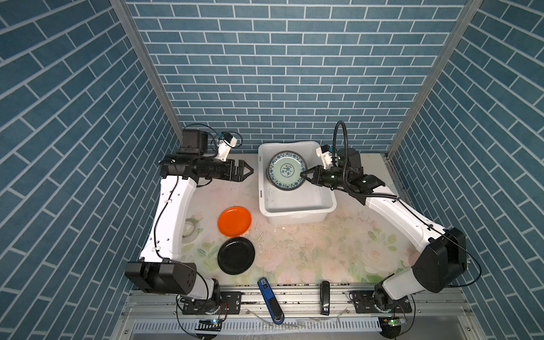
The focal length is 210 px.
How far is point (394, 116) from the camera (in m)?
1.069
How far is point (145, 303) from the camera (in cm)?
76.4
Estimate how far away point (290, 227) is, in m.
0.942
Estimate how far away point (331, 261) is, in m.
0.852
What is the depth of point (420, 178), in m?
1.004
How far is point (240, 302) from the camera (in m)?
0.747
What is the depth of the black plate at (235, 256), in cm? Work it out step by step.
Opposite edges: (222, 243), (248, 269)
True span ≈ 15.4 cm
Apparent span = √((248 - 222)² + (269 - 243)²) = 37 px
Depth = focal length × true span / apparent span = 210 × 15.4 / 37 = 87.4 cm
